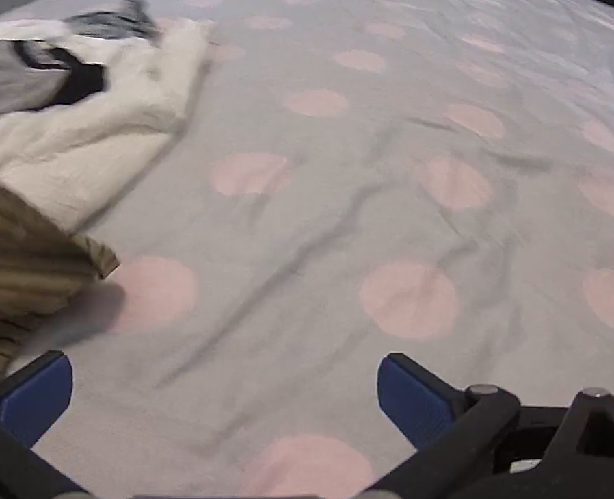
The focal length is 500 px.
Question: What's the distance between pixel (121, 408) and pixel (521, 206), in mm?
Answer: roughly 350 millimetres

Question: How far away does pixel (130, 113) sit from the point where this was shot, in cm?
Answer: roughly 41.9 centimetres

